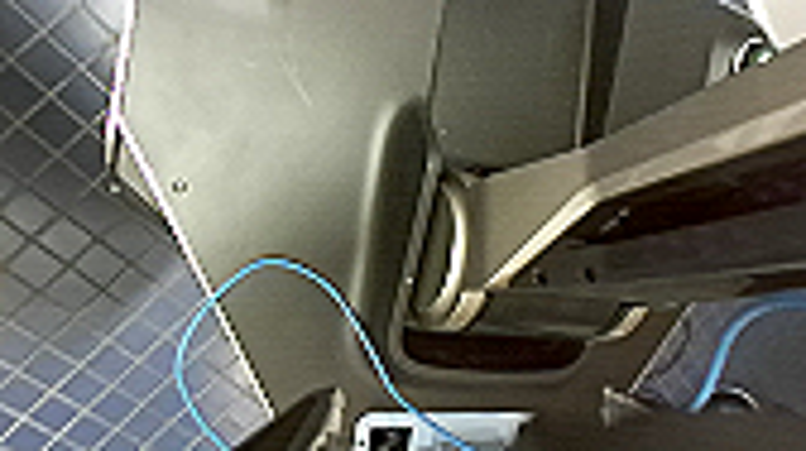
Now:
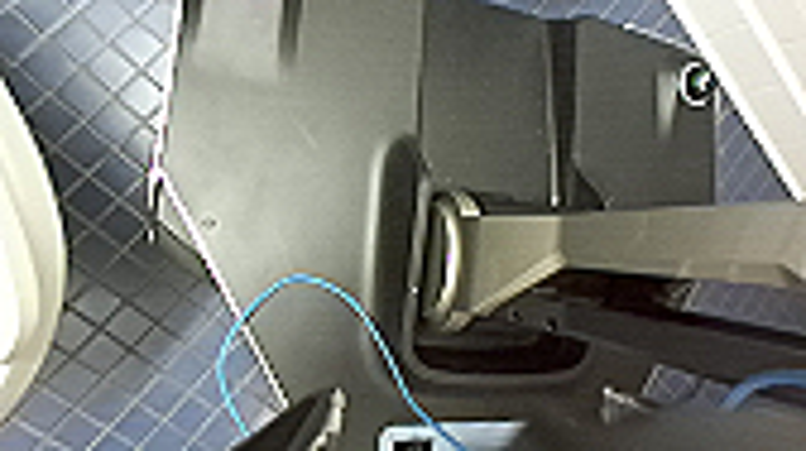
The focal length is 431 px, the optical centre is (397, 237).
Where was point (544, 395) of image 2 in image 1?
[532, 391]
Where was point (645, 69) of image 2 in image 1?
[702, 35]
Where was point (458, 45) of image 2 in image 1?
out of view
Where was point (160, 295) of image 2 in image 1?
[134, 236]
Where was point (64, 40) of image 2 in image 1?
out of view
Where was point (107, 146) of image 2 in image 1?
[73, 63]
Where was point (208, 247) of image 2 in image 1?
[176, 213]
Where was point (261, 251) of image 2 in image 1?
[238, 224]
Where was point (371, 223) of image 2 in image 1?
[367, 199]
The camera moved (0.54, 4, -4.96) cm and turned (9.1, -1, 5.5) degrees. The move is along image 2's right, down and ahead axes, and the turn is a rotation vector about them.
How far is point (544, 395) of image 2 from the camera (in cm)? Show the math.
Same point in image 1: (532, 391)
Lens distortion: small
Corrected for the turn = (532, 391) rotated by (-9.1, 1, -5.5) degrees = (569, 459)
Parallax in y = 459 − 395 = 64 px
Pixels from centre = 459 − 237 = 222 px
Depth = (focal length × move down − pixels from centre × move ahead) / parallax = (431 × 4 − 222 × (-4.96)) / 64 = (1724 − (-1101.12)) / 64 = 2825.12 / 64 = 44.1 cm
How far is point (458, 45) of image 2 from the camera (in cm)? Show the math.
Same point in image 1: out of view, so can't triangulate
Depth by eye ≈ 49.7 cm
